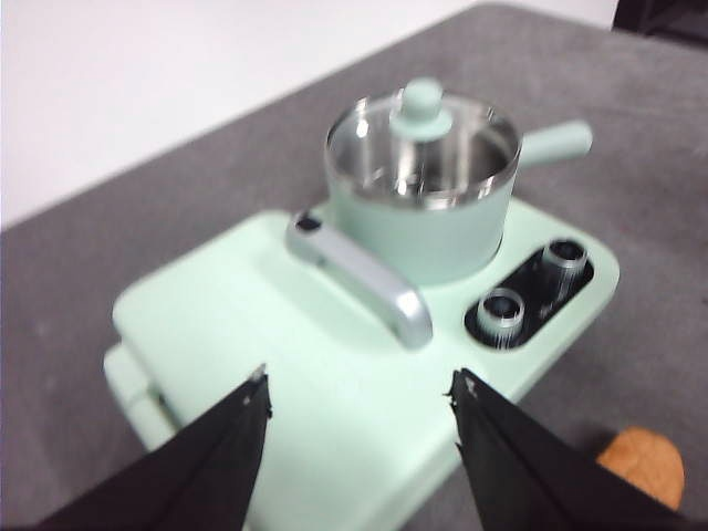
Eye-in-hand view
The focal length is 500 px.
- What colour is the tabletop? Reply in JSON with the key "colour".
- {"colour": "grey"}
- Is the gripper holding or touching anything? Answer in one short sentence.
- No, the gripper's jaws are open and empty.
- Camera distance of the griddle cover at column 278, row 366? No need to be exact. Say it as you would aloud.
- Thirteen inches.
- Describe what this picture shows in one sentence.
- An open black gripper is above a mint-green toy-like cooking appliance with a silver handle, two knobs and a lidded pot, with a brown item lying on the table nearby.
